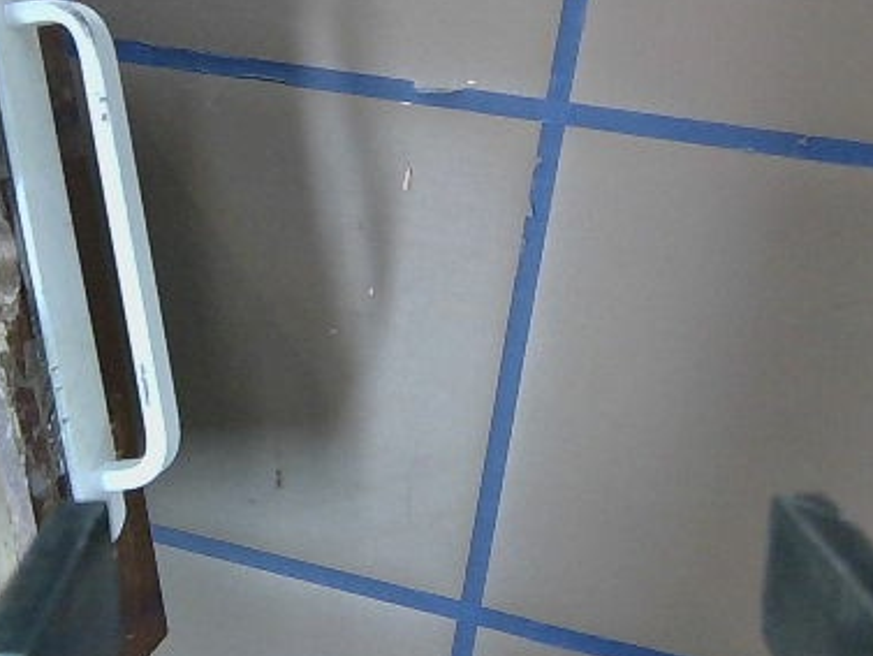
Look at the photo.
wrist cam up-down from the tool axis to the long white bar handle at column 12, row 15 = Up: 76 millimeters
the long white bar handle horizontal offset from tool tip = Left: 126 millimeters
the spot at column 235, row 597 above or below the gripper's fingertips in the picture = Below
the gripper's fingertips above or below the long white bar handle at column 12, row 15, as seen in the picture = Below
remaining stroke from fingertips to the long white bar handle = 202 millimeters
